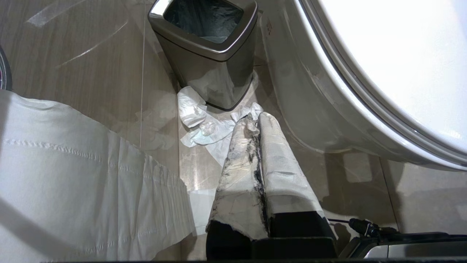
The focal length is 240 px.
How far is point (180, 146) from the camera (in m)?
0.73
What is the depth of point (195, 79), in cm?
65.2
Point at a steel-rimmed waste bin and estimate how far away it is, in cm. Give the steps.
Position in the image: (205, 28)
Edges: (165, 55), (253, 55)
Apparent size = 253 − 165 = 88 px
Physical size ≈ 22.5 cm
Depth = focal length × physical size / apparent size = 240 × 22.5 / 88 = 61.4 cm
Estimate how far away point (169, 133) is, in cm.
65.6
